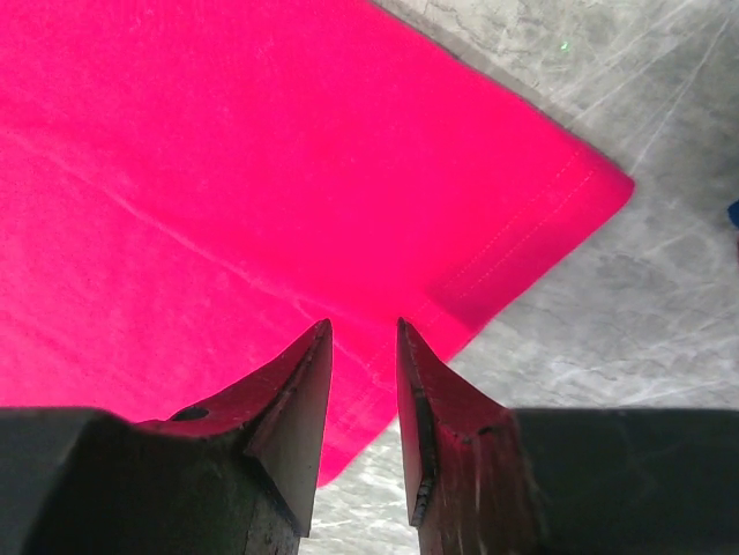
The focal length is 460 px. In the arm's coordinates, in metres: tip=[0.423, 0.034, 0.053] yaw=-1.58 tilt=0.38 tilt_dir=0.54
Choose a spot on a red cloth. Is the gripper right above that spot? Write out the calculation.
Red cloth: pixel (229, 172)
Spot straight below the gripper: (385, 273)
Gap right in the image ≈ -0.060 m
Gap up in the image ≈ 0.037 m
Image right, in the arm's axes = (cos(yaw), sin(yaw)) = (cos(-1.58), sin(-1.58)) = (-0.009, -1.000)
Image up, in the arm's axes = (-sin(yaw), cos(yaw)) = (1.000, -0.009)
Move = gap right × image right + gap up × image up = -0.060 × (-0.009, -1.000) + 0.037 × (1.000, -0.009) = (0.038, 0.060) m
New position = tip + move = (0.423, 0.034) + (0.038, 0.060) = (0.461, 0.094) m
Distance to move = √(0.038² + 0.060²) = 0.071 m
Lined up (within 0.02 m)? 0.071 ≥ 0.02, so no
